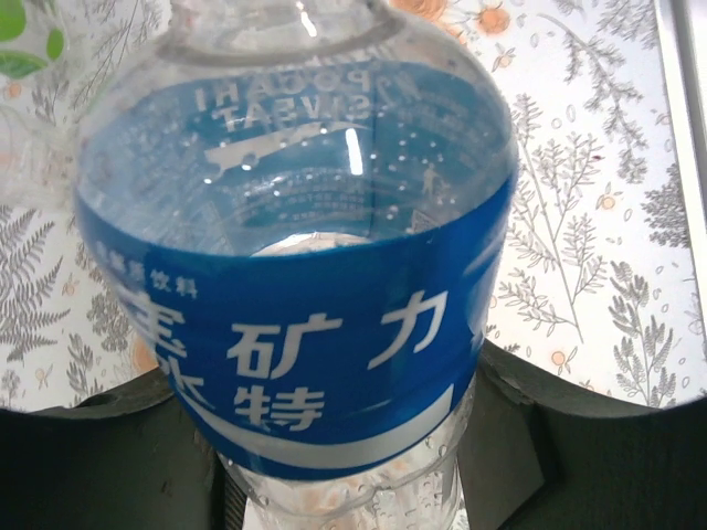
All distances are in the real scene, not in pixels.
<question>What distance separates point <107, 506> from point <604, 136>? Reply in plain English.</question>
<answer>Best guess: 0.324 m.</answer>
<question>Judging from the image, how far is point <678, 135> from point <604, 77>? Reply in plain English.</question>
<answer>The distance is about 0.060 m.</answer>
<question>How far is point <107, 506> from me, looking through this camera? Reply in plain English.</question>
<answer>Depth: 0.060 m.</answer>
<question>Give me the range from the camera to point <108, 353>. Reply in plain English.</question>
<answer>0.338 m or so.</answer>
